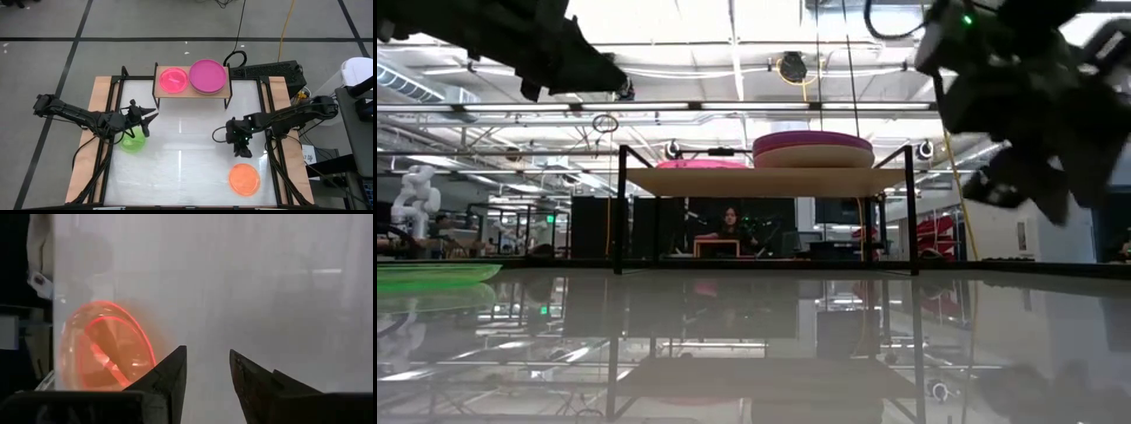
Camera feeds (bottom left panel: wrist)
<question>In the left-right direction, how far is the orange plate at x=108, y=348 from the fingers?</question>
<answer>Just about 11.0 cm to the left.</answer>
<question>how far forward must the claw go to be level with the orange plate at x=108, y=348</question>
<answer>Close to 11.1 cm.</answer>
